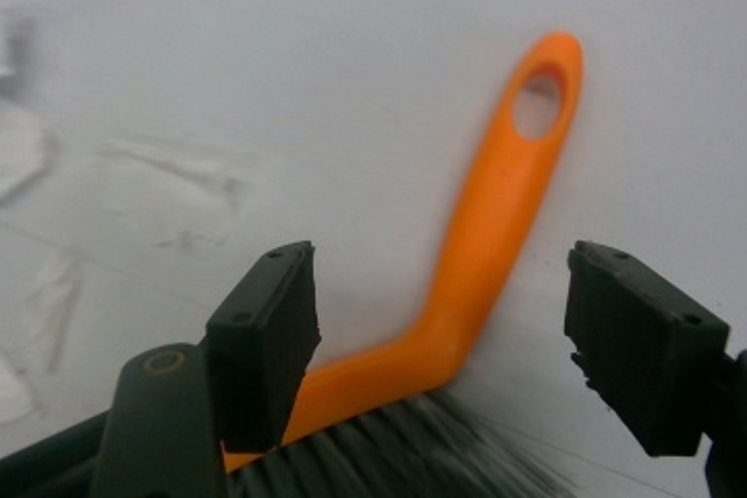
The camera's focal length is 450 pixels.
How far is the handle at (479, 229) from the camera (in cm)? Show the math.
Actual span ≈ 12.5 cm
Endpoints: (352, 416), (579, 83)
Span in pixels = √((579 − 352)² + (416 − 83)²) = 403 px
Distance from the camera = focal length × actual span ÷ span in pixels = 450 × 12.5 ÷ 403 = 14.0 cm
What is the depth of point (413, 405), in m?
0.144
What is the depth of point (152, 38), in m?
0.163
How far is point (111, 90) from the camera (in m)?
0.164
